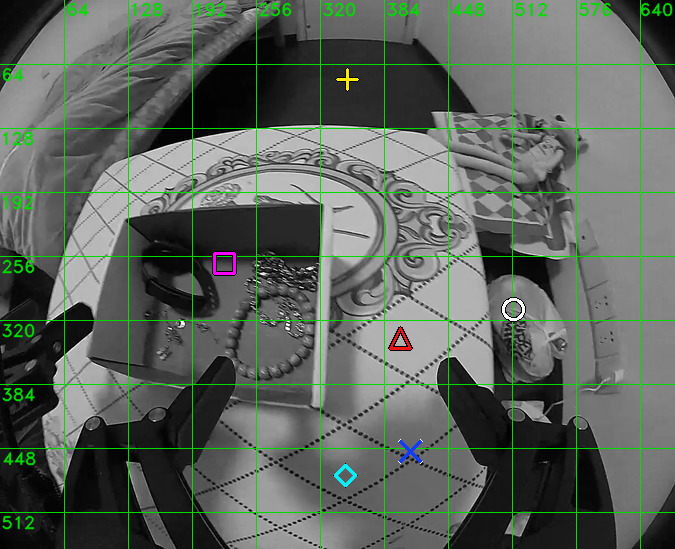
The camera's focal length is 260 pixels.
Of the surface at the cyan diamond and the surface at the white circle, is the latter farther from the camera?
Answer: Yes.
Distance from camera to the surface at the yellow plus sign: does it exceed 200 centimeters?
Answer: No.
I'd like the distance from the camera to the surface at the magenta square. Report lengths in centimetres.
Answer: 21.9 centimeters or so.
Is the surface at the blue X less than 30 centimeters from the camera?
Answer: Yes.
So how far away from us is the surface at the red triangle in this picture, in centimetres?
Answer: The camera is 19.9 centimeters from the surface at the red triangle.
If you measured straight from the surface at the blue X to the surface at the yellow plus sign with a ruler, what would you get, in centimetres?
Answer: 154.6 centimeters
